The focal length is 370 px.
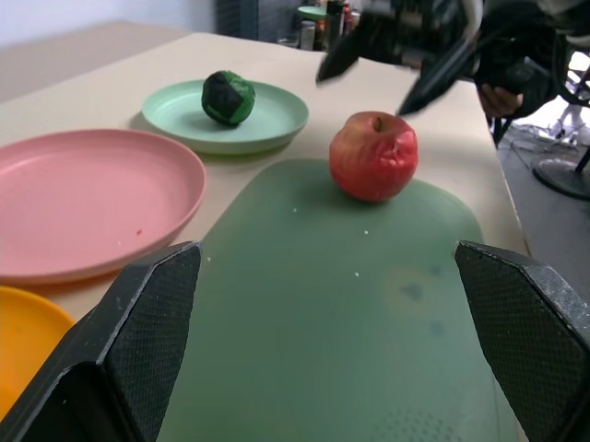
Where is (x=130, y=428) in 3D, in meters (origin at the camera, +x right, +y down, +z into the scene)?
(-0.028, 0.035, 0.062)

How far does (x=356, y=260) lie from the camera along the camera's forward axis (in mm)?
273

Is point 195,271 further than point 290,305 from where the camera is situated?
No

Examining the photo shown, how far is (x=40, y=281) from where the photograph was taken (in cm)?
21.8

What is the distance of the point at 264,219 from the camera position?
0.991ft

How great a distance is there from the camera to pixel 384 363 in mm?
208

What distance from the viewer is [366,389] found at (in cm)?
19.5

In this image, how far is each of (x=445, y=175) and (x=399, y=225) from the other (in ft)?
0.39

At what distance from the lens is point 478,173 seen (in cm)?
40.2

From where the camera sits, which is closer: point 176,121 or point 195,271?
point 195,271

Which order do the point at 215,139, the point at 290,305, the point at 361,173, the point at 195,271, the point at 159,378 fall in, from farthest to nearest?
1. the point at 215,139
2. the point at 361,173
3. the point at 290,305
4. the point at 195,271
5. the point at 159,378

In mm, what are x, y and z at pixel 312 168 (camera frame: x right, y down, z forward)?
(17, -56, 374)

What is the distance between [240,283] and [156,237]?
3.05 inches

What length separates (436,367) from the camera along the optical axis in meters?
0.21

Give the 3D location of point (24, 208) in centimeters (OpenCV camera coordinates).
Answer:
(-21.6, -1.2, 28.6)

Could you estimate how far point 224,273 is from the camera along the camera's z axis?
0.25m

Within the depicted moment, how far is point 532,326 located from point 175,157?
32.7 cm

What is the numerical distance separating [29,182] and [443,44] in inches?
14.08

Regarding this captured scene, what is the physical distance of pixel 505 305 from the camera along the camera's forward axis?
77 mm

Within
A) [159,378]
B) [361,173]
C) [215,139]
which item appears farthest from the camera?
[215,139]

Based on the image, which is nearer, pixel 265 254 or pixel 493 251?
pixel 493 251

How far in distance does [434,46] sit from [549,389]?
27.9cm
